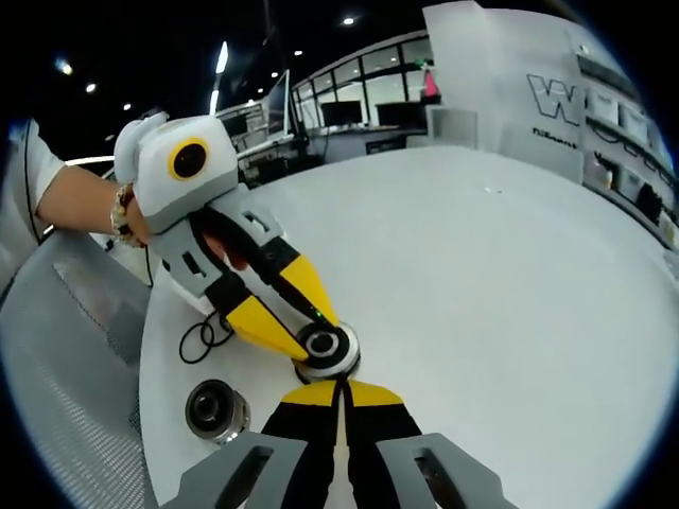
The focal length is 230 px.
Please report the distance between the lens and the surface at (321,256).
Somewhere near 23.6 centimetres.
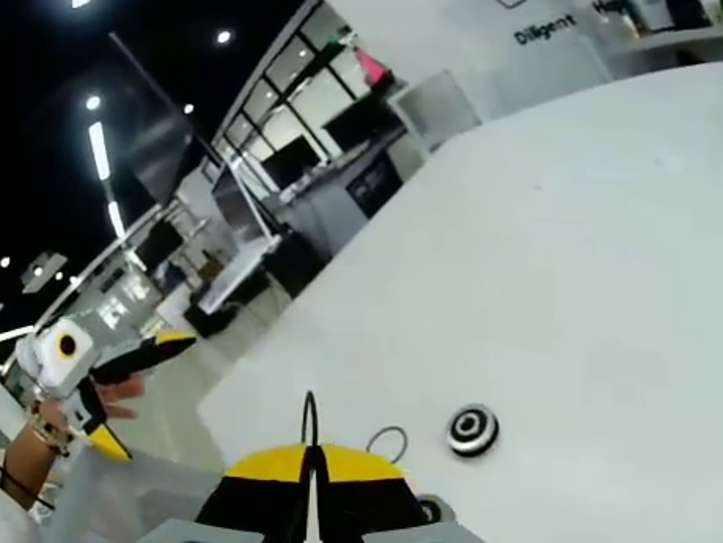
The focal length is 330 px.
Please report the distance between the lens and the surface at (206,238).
Somewhere near 422.8 centimetres.
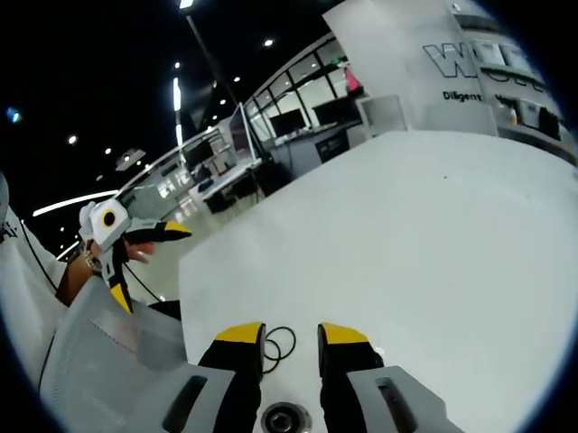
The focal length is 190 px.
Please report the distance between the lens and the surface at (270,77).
Somewhere near 332.0 centimetres.
